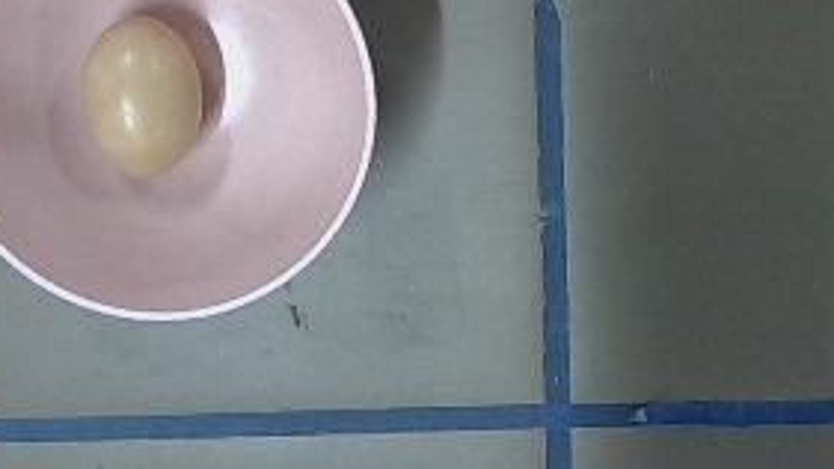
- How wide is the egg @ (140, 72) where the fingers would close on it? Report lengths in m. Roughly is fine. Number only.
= 0.04
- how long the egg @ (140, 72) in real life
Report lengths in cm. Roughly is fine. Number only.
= 6
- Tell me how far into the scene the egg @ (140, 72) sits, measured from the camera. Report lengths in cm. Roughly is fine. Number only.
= 49
